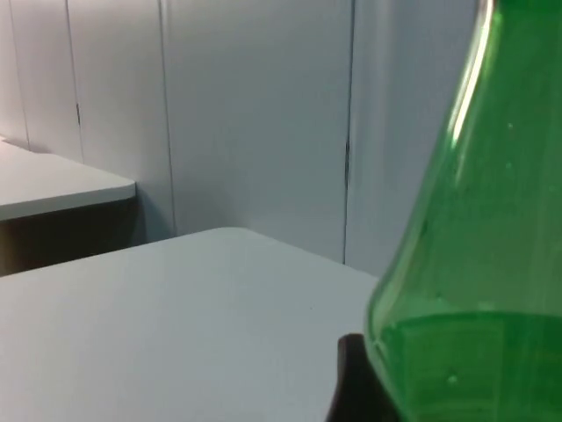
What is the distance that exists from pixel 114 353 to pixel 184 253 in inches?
9.13

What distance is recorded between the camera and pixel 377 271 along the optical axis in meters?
0.569

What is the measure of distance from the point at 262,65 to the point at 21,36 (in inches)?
35.55

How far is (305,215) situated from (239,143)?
146 mm

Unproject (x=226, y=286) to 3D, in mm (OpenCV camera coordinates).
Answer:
(-54, 61, 546)

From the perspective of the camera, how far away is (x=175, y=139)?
0.837m

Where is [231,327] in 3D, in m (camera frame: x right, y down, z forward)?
(-0.042, 0.087, 0.461)

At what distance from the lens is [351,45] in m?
0.533

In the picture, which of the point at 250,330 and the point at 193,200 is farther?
the point at 193,200

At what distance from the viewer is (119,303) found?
1.660 feet

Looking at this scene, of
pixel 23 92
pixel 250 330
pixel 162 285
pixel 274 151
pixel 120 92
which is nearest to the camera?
pixel 250 330

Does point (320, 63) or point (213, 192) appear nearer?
point (320, 63)

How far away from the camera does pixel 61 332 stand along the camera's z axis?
45.1 cm

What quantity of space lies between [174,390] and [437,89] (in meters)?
0.330

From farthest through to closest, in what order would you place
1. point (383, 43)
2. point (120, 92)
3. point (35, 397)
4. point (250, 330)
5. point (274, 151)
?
point (120, 92)
point (274, 151)
point (383, 43)
point (250, 330)
point (35, 397)

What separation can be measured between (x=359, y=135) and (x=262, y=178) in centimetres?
17.8

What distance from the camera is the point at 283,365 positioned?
0.403 meters

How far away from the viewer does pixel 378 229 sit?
1.820 ft

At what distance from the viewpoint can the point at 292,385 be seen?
0.378 m

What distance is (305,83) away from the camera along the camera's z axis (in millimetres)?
593

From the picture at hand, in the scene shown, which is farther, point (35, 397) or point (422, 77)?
point (422, 77)

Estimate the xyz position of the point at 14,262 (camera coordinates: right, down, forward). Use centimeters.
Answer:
(-48.0, 6.5, 97.7)

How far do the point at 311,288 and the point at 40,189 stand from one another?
1.981 feet
